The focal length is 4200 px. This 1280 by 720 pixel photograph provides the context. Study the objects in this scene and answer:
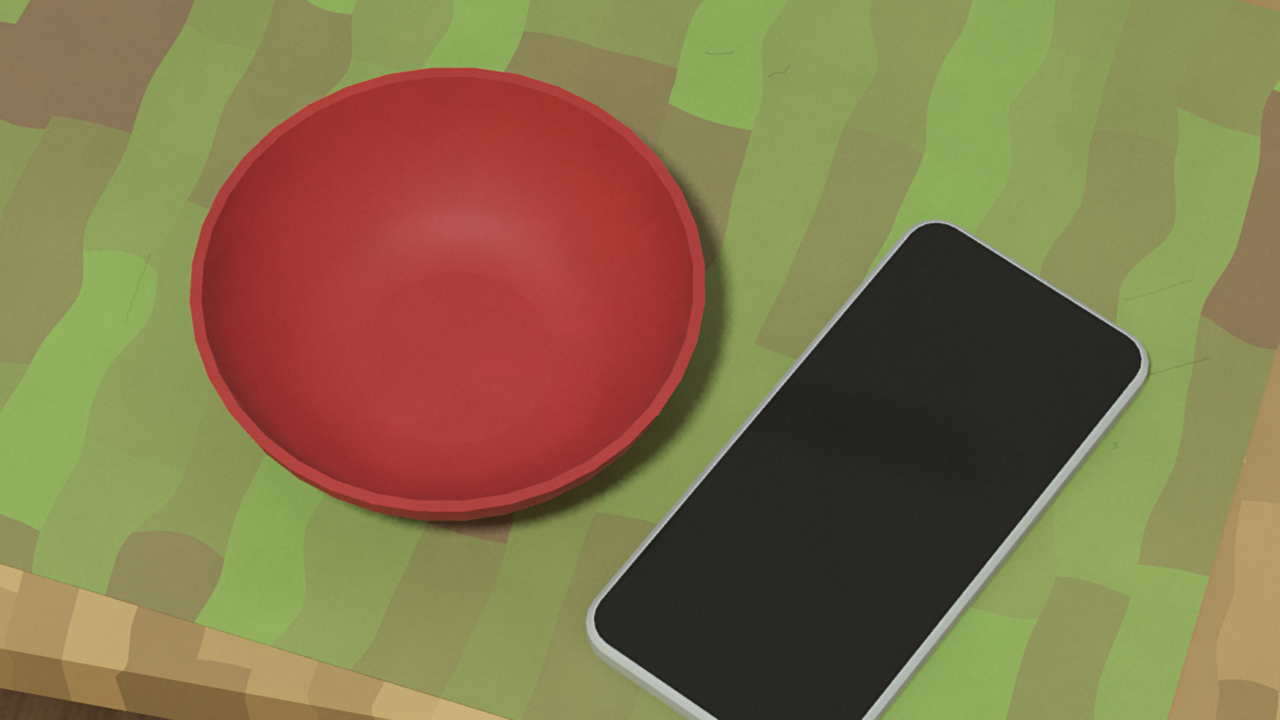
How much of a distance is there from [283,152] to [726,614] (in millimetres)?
169

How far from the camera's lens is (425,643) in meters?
1.07

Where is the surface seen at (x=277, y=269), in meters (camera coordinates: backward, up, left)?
(-1.107, 0.024, 0.096)

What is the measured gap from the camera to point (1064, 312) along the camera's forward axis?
111.1 centimetres

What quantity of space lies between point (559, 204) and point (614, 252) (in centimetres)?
2.1

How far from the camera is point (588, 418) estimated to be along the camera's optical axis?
43.07 inches

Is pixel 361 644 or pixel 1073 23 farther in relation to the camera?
pixel 1073 23

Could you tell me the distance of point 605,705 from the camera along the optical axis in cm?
106.4

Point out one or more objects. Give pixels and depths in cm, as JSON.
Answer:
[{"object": "phone", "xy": [870, 490], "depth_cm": 108.5}]

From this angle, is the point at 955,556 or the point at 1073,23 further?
the point at 1073,23

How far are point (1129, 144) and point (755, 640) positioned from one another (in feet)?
0.61

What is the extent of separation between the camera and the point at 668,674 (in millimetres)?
1059

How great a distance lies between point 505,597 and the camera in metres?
1.08

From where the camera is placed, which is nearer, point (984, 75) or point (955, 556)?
point (955, 556)

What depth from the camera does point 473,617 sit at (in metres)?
1.08

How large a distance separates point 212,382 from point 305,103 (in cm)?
12.0

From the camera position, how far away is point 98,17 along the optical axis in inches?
45.93

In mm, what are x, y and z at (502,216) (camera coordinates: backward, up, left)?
(-1124, 38, 37)
